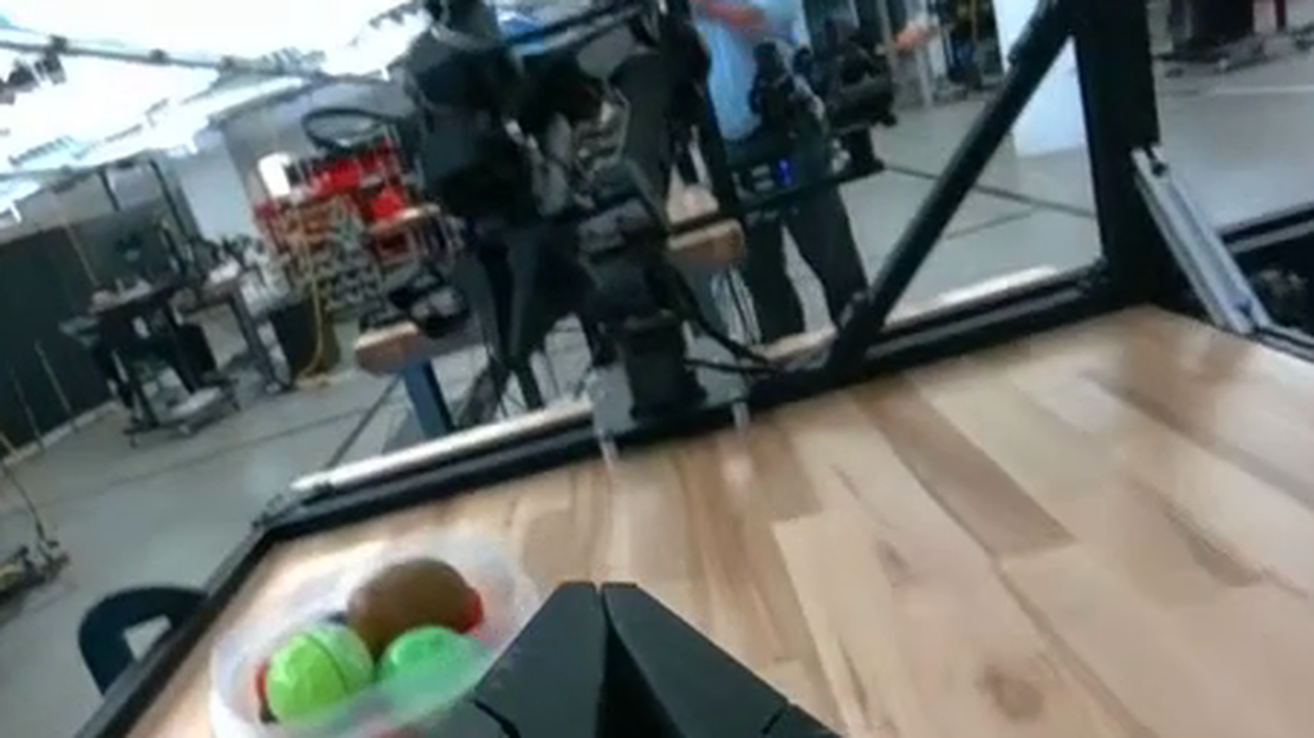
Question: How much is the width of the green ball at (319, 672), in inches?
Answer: Roughly 2.0 in.

